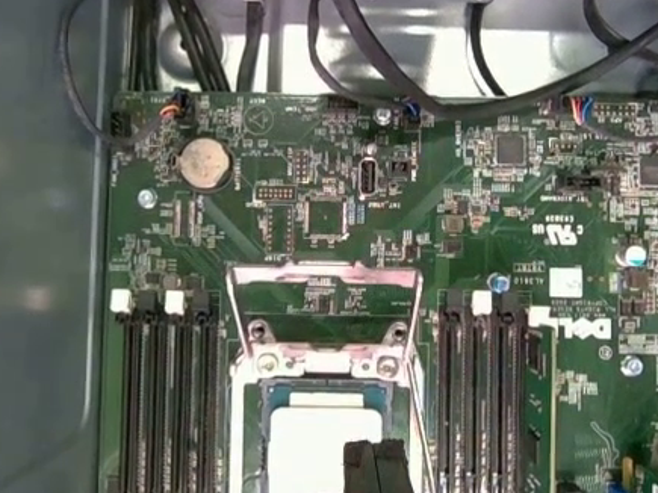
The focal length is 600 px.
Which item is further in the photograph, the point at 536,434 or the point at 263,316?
the point at 263,316

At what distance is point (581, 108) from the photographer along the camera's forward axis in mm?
222

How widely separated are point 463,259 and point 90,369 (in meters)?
0.15

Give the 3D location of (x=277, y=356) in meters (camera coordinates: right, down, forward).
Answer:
(-0.020, 0.043, 0.238)

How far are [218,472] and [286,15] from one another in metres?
0.19

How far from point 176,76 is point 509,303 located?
170mm

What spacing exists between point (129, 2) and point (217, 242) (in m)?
0.12

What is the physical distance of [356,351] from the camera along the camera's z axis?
23.8 cm

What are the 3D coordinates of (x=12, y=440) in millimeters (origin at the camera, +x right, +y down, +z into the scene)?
(-97, 59, 186)

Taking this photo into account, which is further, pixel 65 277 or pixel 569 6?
pixel 569 6

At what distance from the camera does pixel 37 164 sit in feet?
0.64

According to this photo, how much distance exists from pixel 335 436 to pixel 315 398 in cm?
1.6

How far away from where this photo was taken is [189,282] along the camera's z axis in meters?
0.24

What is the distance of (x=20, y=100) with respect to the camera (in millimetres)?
183

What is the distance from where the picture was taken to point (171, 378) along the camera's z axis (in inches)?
9.48

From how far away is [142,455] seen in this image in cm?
24.1

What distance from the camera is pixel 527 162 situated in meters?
0.24

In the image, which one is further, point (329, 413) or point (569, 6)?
point (569, 6)

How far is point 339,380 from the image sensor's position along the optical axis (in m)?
0.24

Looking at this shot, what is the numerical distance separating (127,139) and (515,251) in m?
0.16

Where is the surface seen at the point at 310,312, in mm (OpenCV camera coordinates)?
(-7, 26, 242)
